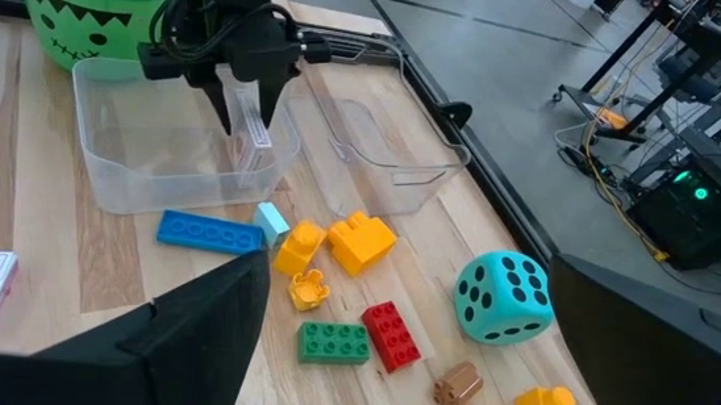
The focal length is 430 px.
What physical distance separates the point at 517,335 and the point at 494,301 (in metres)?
0.062

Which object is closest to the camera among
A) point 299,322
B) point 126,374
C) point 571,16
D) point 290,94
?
point 126,374

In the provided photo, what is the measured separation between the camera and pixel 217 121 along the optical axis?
0.552 meters

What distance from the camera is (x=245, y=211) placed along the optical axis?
0.479 metres

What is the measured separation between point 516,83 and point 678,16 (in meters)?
1.176

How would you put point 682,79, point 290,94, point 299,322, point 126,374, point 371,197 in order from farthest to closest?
1. point 682,79
2. point 290,94
3. point 371,197
4. point 299,322
5. point 126,374

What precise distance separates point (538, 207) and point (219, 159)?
2.370m

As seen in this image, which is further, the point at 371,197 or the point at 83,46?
the point at 371,197

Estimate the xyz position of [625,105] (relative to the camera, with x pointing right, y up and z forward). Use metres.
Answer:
(2.283, 0.833, 3.590)

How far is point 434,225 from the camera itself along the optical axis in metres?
0.590

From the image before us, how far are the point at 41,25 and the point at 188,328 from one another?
1.748ft

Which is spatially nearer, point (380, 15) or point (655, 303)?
point (655, 303)

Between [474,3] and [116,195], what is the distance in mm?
4970

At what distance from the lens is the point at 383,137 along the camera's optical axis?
671mm

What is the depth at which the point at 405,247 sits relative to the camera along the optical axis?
540 mm

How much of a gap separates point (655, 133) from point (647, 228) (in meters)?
1.199

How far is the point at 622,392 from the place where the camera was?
7.9 cm

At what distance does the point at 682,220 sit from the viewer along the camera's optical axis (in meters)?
2.637

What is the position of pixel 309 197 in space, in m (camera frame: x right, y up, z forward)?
(-0.062, 0.006, 0.530)

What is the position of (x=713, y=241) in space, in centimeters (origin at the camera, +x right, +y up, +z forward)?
(212.1, -23.3, 249.5)

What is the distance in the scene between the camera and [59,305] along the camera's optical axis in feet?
1.134

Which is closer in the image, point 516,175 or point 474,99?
point 516,175

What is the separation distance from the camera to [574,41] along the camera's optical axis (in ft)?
16.692
